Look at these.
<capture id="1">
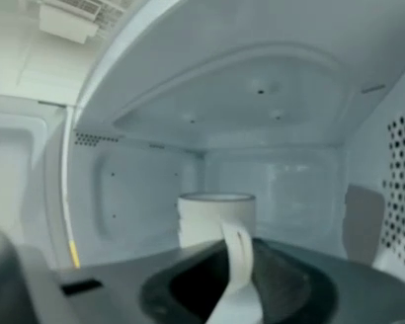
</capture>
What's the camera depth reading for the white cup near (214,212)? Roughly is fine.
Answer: roughly 11 cm
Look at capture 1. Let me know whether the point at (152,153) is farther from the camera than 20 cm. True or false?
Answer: true
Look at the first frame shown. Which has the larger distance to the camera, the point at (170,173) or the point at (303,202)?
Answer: the point at (170,173)
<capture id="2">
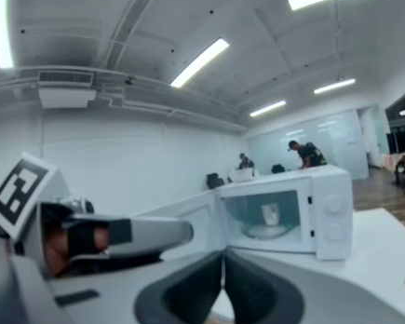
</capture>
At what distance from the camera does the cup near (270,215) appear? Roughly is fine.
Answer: roughly 48 cm
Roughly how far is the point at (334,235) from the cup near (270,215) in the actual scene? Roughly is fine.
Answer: roughly 26 cm
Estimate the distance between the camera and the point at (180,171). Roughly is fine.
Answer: roughly 373 cm
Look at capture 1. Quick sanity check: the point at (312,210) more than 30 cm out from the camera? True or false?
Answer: false
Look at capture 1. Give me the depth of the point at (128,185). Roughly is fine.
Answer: roughly 24 cm
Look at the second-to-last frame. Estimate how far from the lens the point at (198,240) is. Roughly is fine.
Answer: roughly 11 cm
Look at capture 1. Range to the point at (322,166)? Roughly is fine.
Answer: roughly 19 cm
